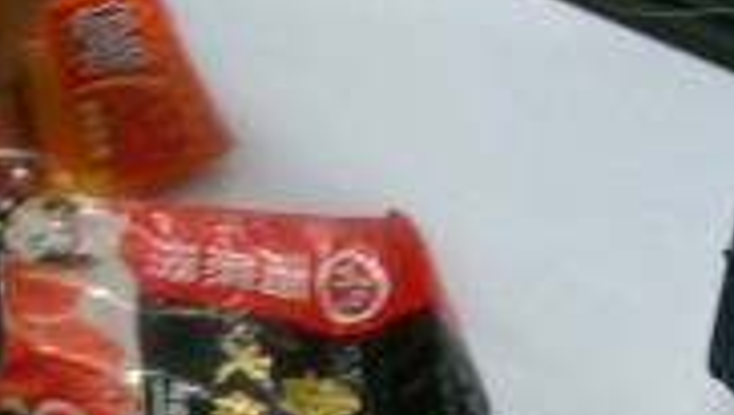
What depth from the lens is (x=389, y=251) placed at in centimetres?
32.2

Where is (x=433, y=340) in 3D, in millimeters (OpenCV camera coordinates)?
(20, 43, 288)

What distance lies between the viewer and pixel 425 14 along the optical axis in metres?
0.535

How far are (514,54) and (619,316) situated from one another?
20.3 centimetres

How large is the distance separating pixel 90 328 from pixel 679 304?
0.765 feet

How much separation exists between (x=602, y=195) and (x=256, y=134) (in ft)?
0.536

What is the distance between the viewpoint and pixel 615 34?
1.802 ft

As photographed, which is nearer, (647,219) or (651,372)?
(651,372)

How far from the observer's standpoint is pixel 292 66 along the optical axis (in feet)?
1.528

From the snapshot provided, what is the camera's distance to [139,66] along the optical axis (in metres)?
0.421

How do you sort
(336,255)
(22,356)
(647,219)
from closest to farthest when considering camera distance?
1. (22,356)
2. (336,255)
3. (647,219)

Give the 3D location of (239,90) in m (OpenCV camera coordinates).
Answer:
(-0.065, -0.059, 0.440)

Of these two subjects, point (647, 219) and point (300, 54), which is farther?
point (300, 54)

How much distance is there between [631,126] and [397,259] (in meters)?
0.205

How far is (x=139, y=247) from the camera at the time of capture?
1.004ft

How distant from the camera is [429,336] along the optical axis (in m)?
0.290

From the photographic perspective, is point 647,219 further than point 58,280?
Yes

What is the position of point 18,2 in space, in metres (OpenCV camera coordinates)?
(-0.104, -0.061, 0.249)

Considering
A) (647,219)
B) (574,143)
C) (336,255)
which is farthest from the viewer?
(574,143)

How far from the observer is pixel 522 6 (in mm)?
564

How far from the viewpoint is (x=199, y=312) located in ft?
0.965

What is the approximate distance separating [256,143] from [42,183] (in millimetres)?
105

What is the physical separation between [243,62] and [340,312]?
0.640 feet
